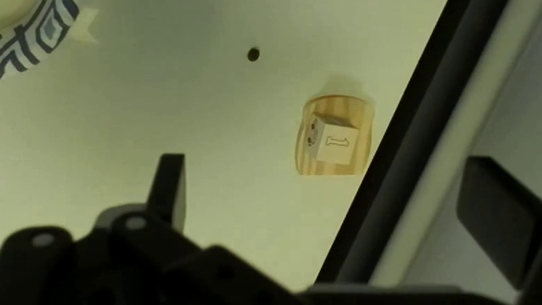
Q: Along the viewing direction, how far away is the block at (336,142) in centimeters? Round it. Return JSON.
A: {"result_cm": 41}
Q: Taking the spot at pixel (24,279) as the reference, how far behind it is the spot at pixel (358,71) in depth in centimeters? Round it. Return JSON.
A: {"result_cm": 34}
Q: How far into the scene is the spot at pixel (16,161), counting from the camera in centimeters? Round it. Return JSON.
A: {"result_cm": 38}
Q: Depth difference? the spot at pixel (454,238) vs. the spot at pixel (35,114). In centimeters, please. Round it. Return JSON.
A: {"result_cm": 11}
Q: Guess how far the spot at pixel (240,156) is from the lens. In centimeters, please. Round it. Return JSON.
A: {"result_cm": 43}
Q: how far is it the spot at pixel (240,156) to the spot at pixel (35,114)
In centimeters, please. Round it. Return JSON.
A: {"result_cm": 17}
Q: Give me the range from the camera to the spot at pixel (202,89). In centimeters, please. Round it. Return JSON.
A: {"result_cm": 40}
